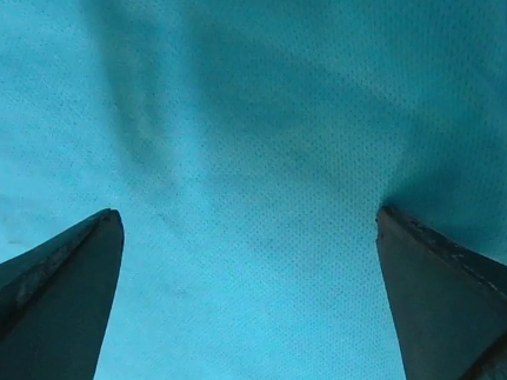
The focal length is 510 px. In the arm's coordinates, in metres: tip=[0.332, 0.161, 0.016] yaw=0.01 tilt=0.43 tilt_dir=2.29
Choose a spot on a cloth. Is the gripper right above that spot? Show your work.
Cloth: at (238, 54)
Spot straight below the gripper: (257, 199)
Gap right in the picture ≈ -0.005 m
Gap up in the picture ≈ 0.047 m
Picture right, in the arm's axes = (cos(yaw), sin(yaw)) = (cos(0.01), sin(0.01)) = (1.000, 0.010)
Picture up, in the arm's axes = (-sin(yaw), cos(yaw)) = (-0.010, 1.000)
Move = gap right · picture right + gap up · picture up = -0.005 · (1.000, 0.010) + 0.047 · (-0.010, 1.000) = (-0.005, 0.047) m
Goal = tip + move = (0.332, 0.161) + (-0.005, 0.047) = (0.327, 0.208) m
Length of the move = √((-0.005)² + 0.047²) = 0.047 m
Lined up (within 0.02 m)? 0.047 ≥ 0.02, so no
